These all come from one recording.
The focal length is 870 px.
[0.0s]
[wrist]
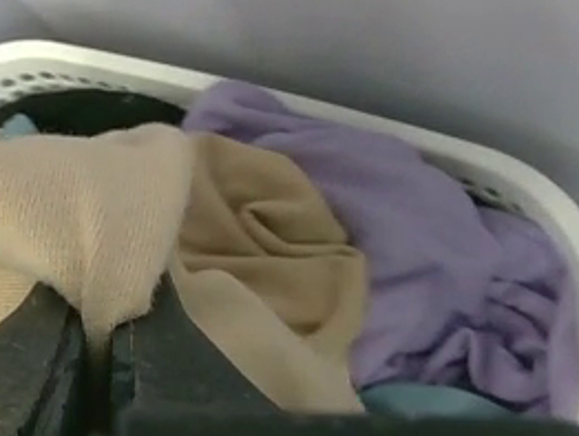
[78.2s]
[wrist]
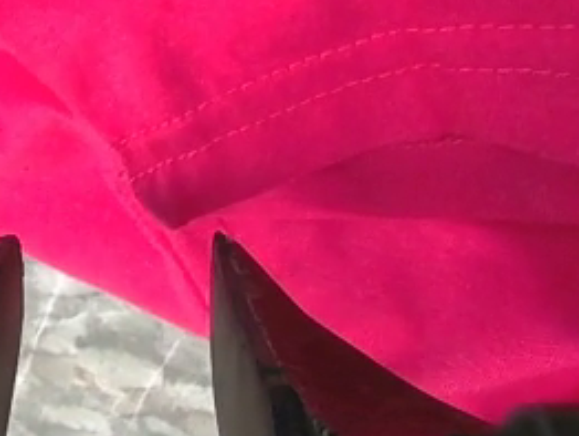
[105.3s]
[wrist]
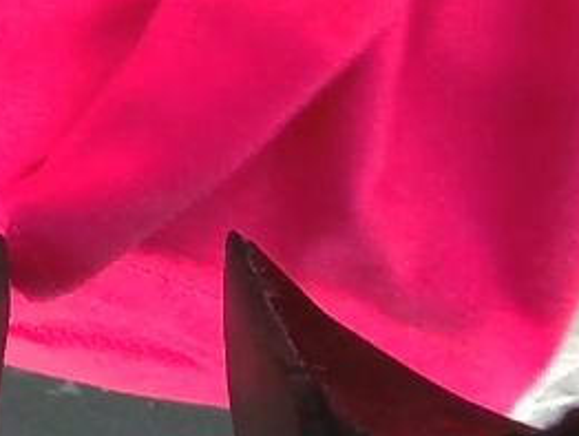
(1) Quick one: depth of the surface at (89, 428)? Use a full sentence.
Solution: The camera sees the surface at (89, 428) at a depth of 8.2 in.
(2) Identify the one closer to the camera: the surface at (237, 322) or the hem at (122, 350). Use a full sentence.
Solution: Between the hem at (122, 350) and the surface at (237, 322), the nearer to the camera turns out to be the surface at (237, 322).
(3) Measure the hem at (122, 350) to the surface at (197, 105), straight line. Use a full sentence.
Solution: Measured in 3D, the distance from the hem at (122, 350) to the surface at (197, 105) is 2.9 in.
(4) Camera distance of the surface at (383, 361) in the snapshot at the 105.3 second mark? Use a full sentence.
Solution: The camera is separated from the surface at (383, 361) in the snapshot at the 105.3 second mark by 3.8 in.
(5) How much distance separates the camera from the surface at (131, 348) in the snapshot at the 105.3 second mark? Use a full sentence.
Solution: Relative to the camera, the surface at (131, 348) in the snapshot at the 105.3 second mark sits at a depth of 7.2 in.
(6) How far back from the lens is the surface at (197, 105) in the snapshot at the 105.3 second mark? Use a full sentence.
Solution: The camera's distance to the surface at (197, 105) in the snapshot at the 105.3 second mark comes out to 5.1 in.
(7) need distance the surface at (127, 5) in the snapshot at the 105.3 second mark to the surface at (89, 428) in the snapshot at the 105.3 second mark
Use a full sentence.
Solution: The distance separating the surface at (127, 5) in the snapshot at the 105.3 second mark and the surface at (89, 428) in the snapshot at the 105.3 second mark is roughly 4.6 in.
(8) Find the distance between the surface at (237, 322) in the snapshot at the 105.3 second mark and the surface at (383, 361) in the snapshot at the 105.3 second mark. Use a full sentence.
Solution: The real-world distance between the surface at (237, 322) in the snapshot at the 105.3 second mark and the surface at (383, 361) in the snapshot at the 105.3 second mark is approximately 1.2 in.
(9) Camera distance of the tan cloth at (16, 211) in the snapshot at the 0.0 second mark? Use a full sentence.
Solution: The distance between the lens and the tan cloth at (16, 211) in the snapshot at the 0.0 second mark is 4.5 in.
